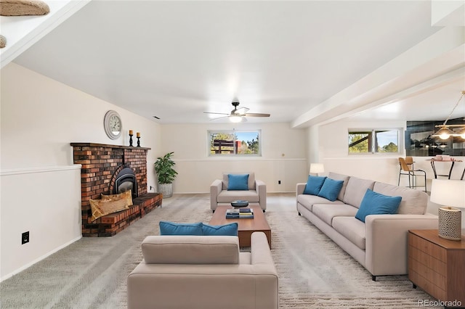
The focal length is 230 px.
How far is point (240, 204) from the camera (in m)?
4.14
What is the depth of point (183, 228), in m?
1.79
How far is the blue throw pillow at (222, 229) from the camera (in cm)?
181.5
